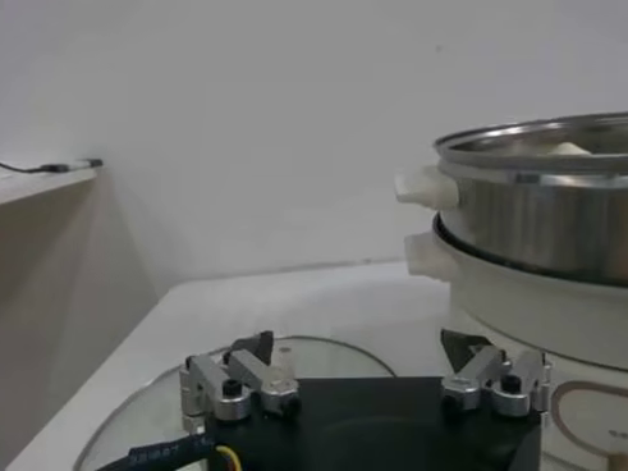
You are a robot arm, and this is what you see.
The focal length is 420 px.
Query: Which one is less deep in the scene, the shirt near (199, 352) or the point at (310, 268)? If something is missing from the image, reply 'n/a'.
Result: n/a
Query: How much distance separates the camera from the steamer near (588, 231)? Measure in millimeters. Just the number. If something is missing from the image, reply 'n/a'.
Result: 223
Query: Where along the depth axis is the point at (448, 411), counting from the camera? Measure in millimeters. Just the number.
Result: 141
